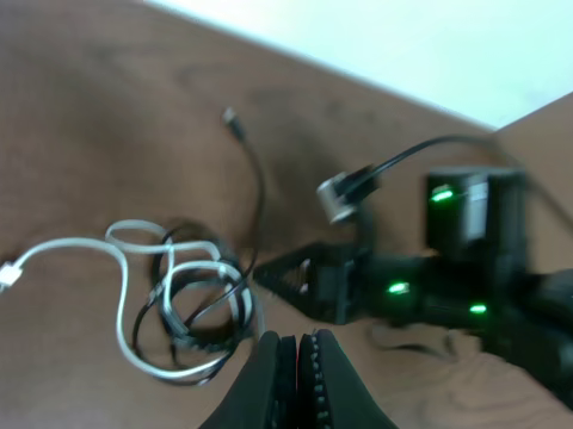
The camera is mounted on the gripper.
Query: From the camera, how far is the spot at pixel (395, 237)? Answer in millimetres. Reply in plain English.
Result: The spot at pixel (395, 237) has a depth from the camera of 608 mm.
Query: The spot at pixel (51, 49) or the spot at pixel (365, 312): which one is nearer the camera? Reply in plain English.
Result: The nearer to the camera, of the spot at pixel (51, 49) and the spot at pixel (365, 312), is the spot at pixel (365, 312).
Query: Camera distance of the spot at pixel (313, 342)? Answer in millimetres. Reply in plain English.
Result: The camera sees the spot at pixel (313, 342) at a depth of 86 mm.
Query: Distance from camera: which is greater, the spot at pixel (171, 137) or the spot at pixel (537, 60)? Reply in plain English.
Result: Depth comparison of the spot at pixel (171, 137) and the spot at pixel (537, 60): the farther is the spot at pixel (537, 60).
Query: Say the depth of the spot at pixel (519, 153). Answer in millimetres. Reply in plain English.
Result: The depth at the spot at pixel (519, 153) is 885 mm.
